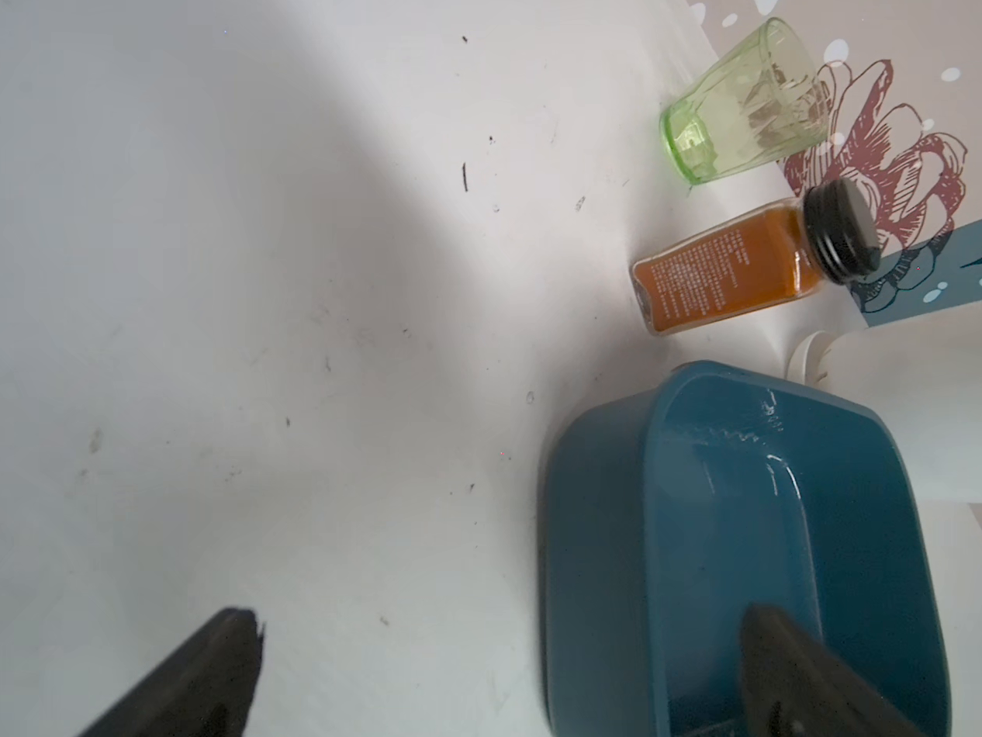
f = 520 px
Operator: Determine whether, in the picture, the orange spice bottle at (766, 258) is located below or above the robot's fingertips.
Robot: above
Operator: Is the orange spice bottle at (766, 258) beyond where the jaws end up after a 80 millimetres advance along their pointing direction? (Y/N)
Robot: Y
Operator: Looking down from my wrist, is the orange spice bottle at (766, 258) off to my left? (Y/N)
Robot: N
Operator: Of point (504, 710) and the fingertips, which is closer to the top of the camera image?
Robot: the fingertips
